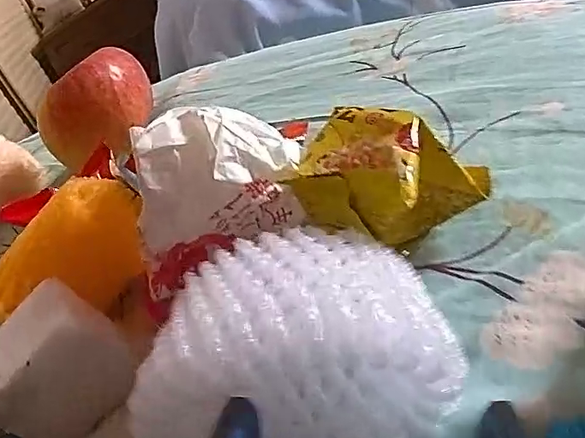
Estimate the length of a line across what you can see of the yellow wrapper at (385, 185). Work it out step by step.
Physical size: about 5.2 cm
Edges: (317, 133), (438, 225)
Size in pixels = sqrt((438 - 317)^2 + (225 - 133)^2) = 152 px
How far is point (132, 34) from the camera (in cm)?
179.6
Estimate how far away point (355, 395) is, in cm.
11.3
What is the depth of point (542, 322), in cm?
14.5
